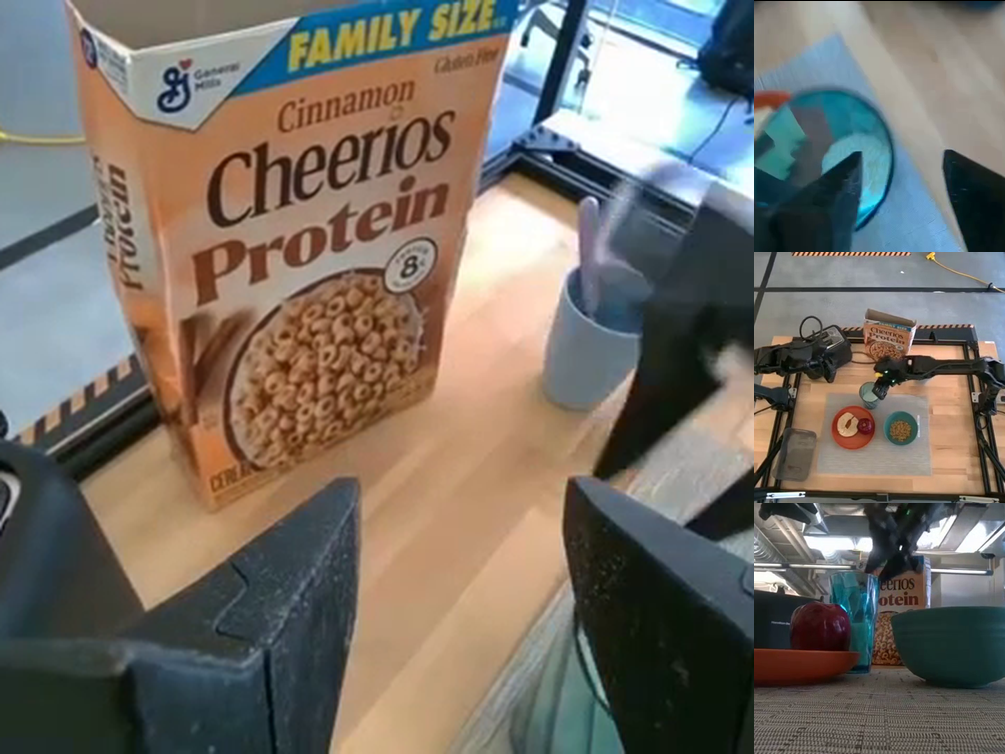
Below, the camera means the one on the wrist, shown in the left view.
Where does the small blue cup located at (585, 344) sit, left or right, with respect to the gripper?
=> Right.
